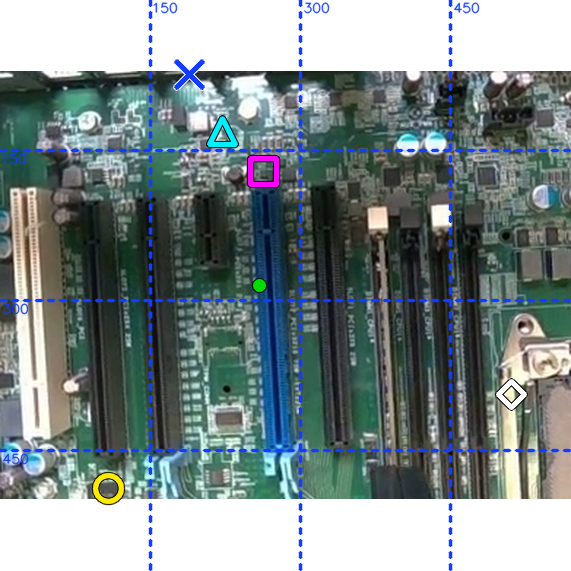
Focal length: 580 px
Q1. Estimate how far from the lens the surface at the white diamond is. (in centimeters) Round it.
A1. Approx. 20 centimetres.

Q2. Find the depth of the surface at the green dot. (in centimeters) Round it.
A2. Approx. 20 centimetres.

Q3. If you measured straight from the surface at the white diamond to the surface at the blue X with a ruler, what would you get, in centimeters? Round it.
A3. Approx. 16 centimetres.

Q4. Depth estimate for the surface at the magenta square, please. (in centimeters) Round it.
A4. Approx. 21 centimetres.

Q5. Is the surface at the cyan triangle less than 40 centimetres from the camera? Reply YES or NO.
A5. YES.

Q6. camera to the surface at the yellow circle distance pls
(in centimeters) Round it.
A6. Approx. 22 centimetres.

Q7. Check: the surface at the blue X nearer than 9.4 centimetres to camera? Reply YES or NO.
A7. NO.

